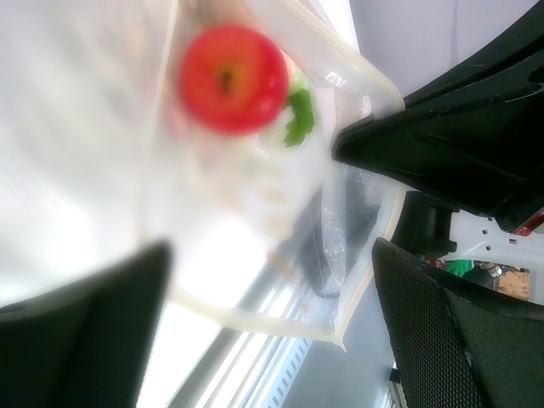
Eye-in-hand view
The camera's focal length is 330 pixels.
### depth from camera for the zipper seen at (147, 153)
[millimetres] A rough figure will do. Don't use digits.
two hundred forty-one millimetres

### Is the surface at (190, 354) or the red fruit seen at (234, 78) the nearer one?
the red fruit seen at (234, 78)

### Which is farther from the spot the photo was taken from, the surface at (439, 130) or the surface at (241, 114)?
the surface at (241, 114)

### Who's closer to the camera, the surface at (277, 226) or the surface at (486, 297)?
the surface at (486, 297)

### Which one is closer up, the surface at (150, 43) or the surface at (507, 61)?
the surface at (507, 61)

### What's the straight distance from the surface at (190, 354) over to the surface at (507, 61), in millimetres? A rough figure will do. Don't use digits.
two hundred eighty-seven millimetres

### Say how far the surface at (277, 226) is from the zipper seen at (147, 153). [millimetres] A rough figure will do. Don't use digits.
one hundred seventy-five millimetres

